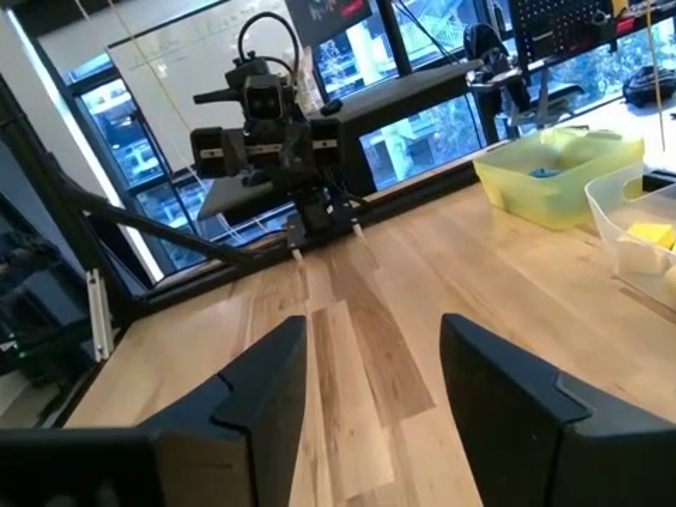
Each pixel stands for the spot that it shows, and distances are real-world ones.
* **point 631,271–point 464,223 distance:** 27 cm
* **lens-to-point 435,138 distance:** 333 cm
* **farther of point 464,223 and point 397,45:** Point 397,45
